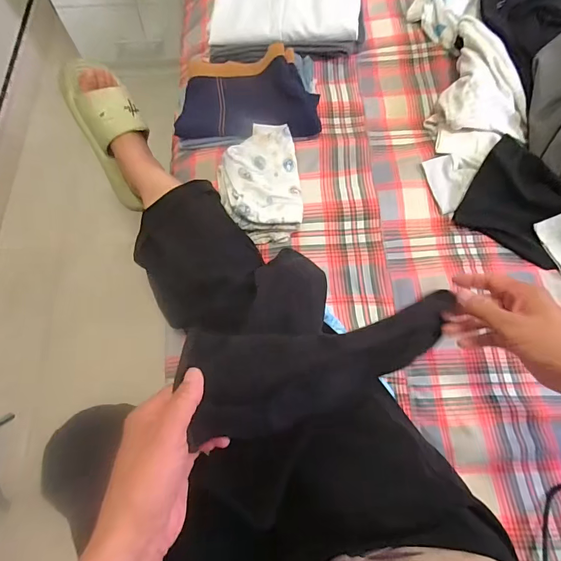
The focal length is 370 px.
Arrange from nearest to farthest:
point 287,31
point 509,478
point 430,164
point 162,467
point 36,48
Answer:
point 162,467, point 509,478, point 430,164, point 287,31, point 36,48

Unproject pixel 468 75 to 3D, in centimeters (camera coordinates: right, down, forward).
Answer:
(28.6, -31.2, 55.6)

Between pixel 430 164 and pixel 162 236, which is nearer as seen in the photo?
pixel 162 236

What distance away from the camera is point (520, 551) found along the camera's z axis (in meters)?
0.41

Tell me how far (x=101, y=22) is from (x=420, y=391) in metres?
1.32

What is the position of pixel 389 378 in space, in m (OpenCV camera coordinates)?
(0.141, 0.126, 0.470)

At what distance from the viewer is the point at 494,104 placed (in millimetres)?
560

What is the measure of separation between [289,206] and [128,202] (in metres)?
0.34

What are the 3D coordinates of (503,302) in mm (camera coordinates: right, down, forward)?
(217, 21, 356)

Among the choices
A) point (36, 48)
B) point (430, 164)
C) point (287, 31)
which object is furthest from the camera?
point (36, 48)

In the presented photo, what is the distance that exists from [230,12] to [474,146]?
0.49 metres

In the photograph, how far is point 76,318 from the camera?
1004 millimetres

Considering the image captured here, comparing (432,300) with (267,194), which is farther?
(267,194)

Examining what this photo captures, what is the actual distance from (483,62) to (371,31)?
23.0cm

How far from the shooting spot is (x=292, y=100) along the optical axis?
1.926ft

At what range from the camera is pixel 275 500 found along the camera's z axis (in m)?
0.34

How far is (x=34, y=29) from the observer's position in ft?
3.98

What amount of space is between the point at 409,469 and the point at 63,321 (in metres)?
0.95

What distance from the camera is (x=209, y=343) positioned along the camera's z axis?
327mm

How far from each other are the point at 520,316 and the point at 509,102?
42.0 centimetres

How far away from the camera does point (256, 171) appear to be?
1.802 ft

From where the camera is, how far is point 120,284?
1081 millimetres

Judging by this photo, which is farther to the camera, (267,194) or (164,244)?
(267,194)
